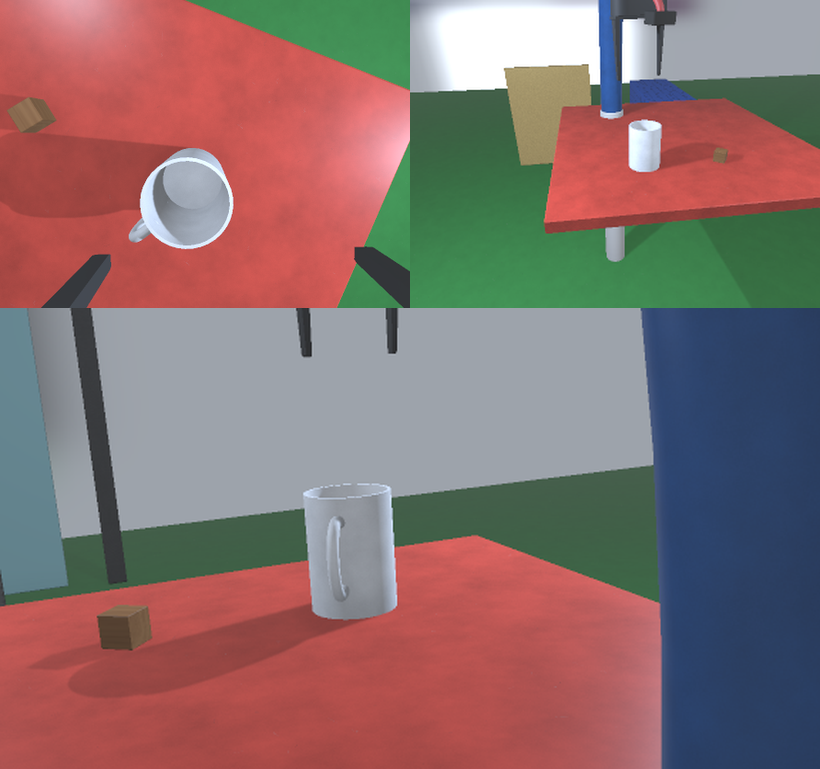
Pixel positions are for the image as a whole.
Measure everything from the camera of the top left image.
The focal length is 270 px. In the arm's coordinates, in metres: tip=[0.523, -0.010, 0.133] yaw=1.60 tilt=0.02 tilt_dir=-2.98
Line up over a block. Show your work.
Block: at (31, 115)
Where the gripper would land: (214, 170)
Gap right in the picture ≈ -0.200 m
Gap up in the picture ≈ 0.071 m
Picture right, in the arm's axes = (cos(yaw), sin(yaw)) = (cos(1.60), sin(1.60)) = (-0.029, 1.000)
Picture up, in the arm's axes = (-sin(yaw), cos(yaw)) = (-1.000, -0.029)
Move = gap right * picture right + gap up * picture up = -0.200 * (-0.029, 1.000) + 0.071 * (-1.000, -0.029) = (-0.065, -0.202) m
Target = tip + move = (0.523, -0.010) + (-0.065, -0.202) = (0.458, -0.212) m
Length of the move = sqrt((-0.065)^2 + (-0.202)^2) = 0.212 m
Already lined up (within 0.02 m)? 0.212 >= 0.02, so no
